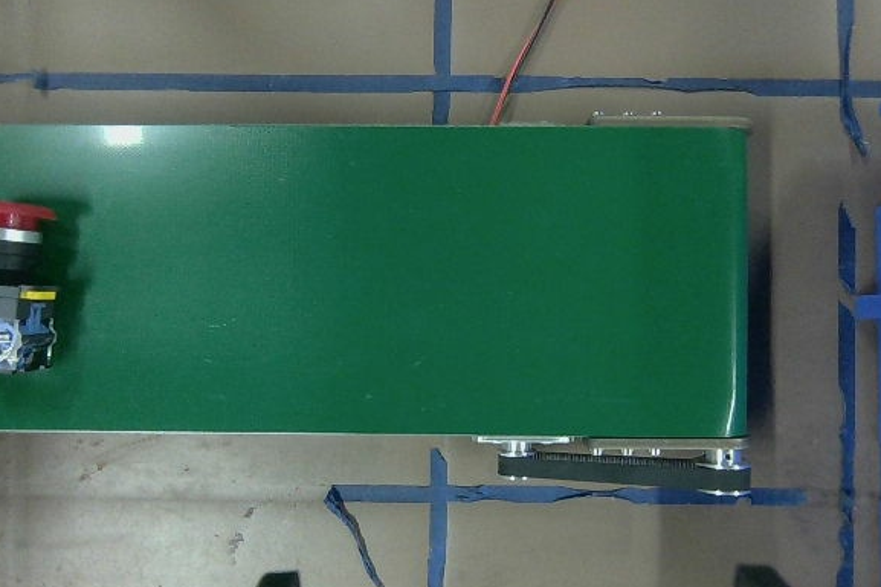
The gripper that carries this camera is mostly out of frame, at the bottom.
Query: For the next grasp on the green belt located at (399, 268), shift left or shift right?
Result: Left.
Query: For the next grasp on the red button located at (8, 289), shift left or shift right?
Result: Left.
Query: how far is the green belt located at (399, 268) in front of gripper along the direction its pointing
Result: 7.6 inches.
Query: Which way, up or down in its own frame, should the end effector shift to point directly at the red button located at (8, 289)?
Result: Up.
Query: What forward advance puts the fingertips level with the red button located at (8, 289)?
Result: 6.8 inches.
